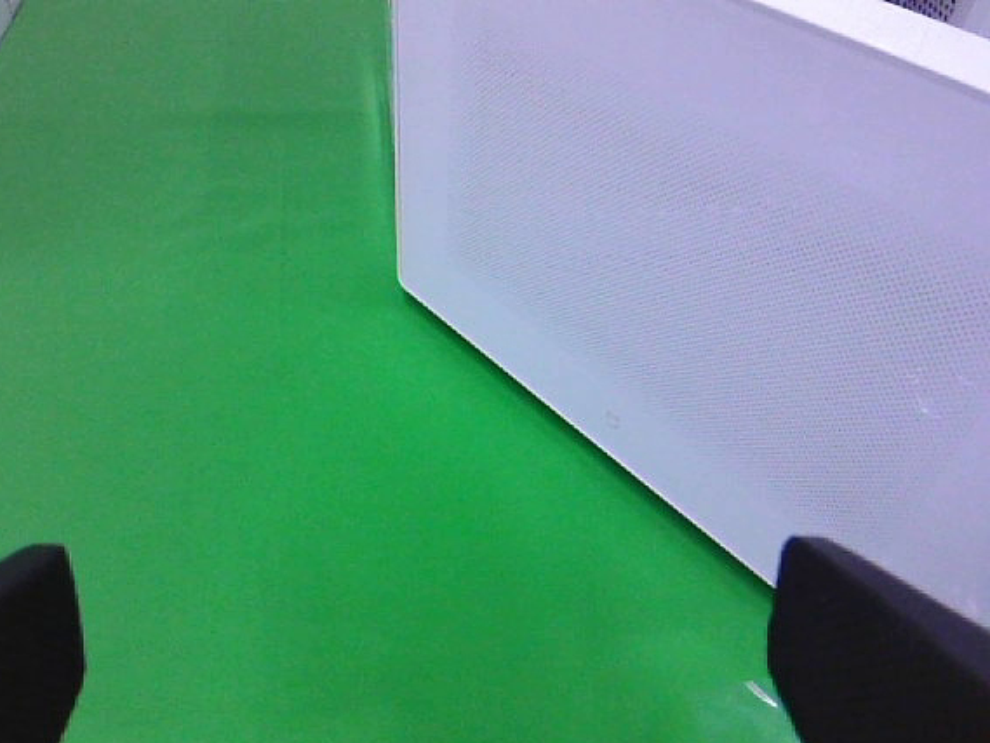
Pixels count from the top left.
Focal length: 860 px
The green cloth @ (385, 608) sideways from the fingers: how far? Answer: left: 1.8 centimeters
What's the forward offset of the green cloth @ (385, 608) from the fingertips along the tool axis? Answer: 24.7 centimeters
